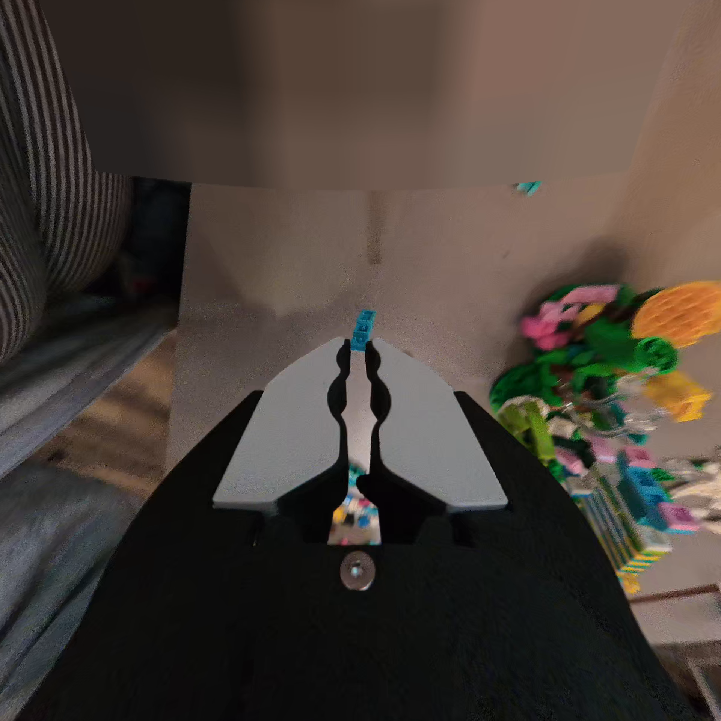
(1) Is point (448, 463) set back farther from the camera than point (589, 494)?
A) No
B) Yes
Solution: A)
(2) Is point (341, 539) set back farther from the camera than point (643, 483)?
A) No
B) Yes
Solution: B)
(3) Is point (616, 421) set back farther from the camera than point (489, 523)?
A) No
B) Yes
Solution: B)
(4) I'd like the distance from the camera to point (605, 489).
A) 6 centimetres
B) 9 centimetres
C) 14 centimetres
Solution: C)
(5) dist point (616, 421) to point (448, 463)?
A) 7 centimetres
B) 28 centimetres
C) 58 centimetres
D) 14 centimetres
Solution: D)
